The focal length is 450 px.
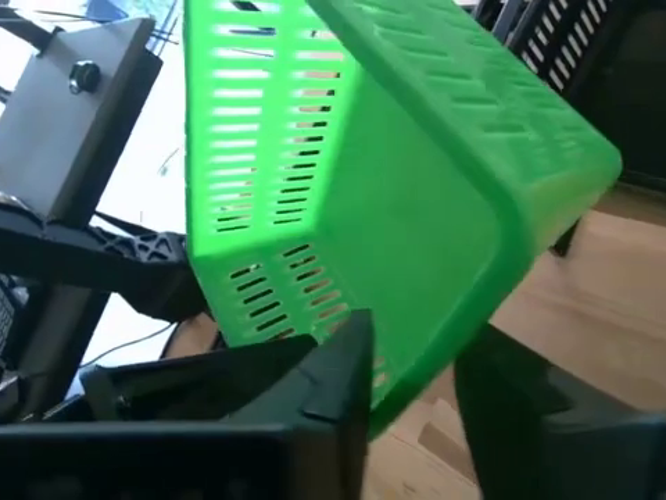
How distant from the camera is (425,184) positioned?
15.5 cm

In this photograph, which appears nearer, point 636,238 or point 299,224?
point 299,224

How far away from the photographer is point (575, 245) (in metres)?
0.353

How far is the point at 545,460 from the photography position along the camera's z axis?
0.058 meters

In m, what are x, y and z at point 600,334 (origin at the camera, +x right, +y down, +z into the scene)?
(0.201, 0.063, 0.321)

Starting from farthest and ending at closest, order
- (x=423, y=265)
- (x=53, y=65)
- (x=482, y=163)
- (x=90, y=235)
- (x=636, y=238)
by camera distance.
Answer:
1. (x=53, y=65)
2. (x=90, y=235)
3. (x=636, y=238)
4. (x=423, y=265)
5. (x=482, y=163)

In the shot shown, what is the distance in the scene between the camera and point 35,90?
0.990 meters

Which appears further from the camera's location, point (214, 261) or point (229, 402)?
point (214, 261)

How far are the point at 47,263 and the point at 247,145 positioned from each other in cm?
26.1

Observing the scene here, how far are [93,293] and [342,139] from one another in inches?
29.31

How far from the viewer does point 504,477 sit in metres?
0.071

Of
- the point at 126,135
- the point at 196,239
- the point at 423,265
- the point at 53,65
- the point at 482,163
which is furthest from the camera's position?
the point at 53,65

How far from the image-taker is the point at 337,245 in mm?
201

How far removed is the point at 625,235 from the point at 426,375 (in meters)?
0.321

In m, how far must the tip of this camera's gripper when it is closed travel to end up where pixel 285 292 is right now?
0.097

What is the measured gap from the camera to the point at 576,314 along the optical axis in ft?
1.101

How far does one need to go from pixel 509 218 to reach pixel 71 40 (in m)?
1.126

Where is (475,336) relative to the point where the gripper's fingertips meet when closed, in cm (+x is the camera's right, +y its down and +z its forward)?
(0.8, -0.2, -2.2)

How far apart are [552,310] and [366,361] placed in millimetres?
318

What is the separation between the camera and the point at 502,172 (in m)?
0.065

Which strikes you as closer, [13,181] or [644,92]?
[644,92]

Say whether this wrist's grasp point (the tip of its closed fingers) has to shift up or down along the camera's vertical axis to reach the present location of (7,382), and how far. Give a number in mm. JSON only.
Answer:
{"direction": "down", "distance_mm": 200}

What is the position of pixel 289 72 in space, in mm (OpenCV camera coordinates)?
(-16, -68, 174)

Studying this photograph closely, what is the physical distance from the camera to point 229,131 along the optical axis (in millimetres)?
179

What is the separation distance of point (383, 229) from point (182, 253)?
0.315 m

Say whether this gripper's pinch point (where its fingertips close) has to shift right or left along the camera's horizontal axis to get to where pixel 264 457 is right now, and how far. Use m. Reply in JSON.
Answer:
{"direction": "left", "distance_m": 0.025}

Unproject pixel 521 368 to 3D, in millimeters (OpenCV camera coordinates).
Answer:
(31, 20, 72)
